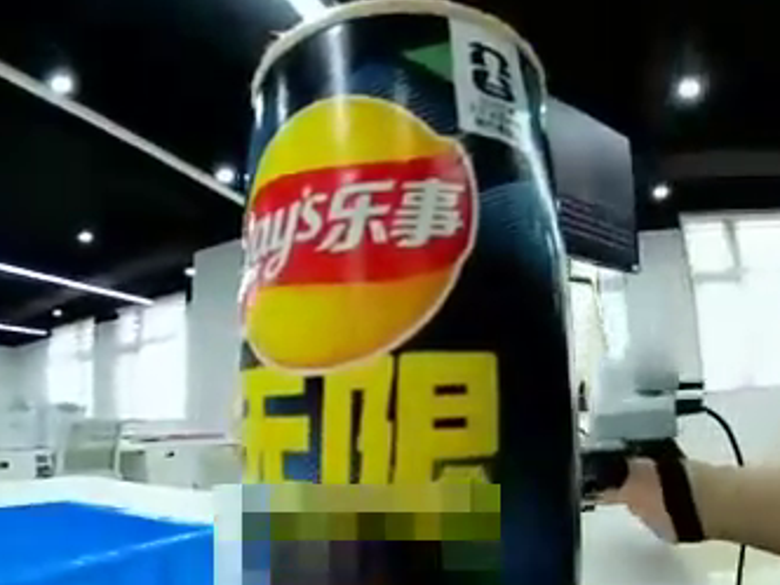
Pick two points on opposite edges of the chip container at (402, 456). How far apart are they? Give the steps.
Actual span ≈ 5.3 cm
Edge pixels: (246, 468), (577, 454)
Span in the image = √((577 − 246)² + (468 − 454)²) = 331 px
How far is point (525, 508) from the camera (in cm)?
7.1
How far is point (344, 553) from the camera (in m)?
0.067
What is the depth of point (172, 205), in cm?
374.5
